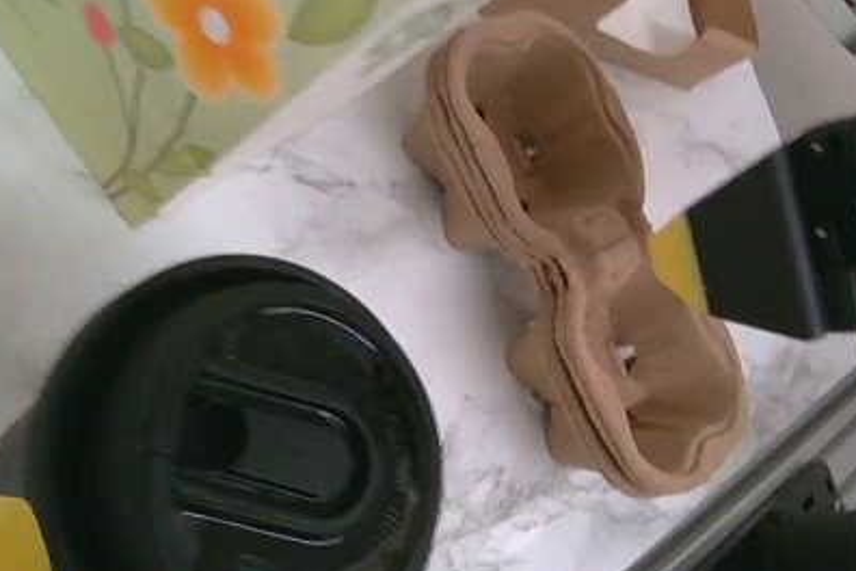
<question>For an observer way out past the squat black cylinder seen at (221,457) and the brown pulp cup carrier seen at (524,139), facing the camera, which would be the background object, the squat black cylinder seen at (221,457) or the brown pulp cup carrier seen at (524,139)? Return JSON.</question>
<answer>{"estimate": "the squat black cylinder"}</answer>
<question>Would choosing the brown pulp cup carrier seen at (524,139) be an error if the request was for whichever of the brown pulp cup carrier seen at (524,139) and the squat black cylinder seen at (221,457) is further left in the image? Return JSON.</question>
<answer>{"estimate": "yes"}</answer>
<question>When the brown pulp cup carrier seen at (524,139) is spotted before the squat black cylinder seen at (221,457) during a straight side-to-side glance across the photo, toward which side, right or left, is the glance moving? Return JSON.</question>
<answer>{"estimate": "left"}</answer>
<question>Suppose you list the objects from nearest to farthest relative to the camera. Is the brown pulp cup carrier seen at (524,139) listed later than the squat black cylinder seen at (221,457)? Return JSON.</question>
<answer>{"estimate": "yes"}</answer>
